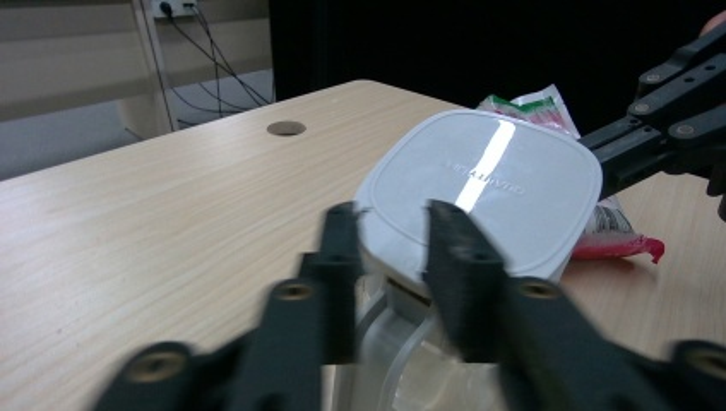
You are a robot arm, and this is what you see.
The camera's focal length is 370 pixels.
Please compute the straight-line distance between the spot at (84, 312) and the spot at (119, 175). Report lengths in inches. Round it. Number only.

7

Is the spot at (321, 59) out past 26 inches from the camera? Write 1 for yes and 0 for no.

1

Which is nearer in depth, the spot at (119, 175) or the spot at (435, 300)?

spot at (435, 300)

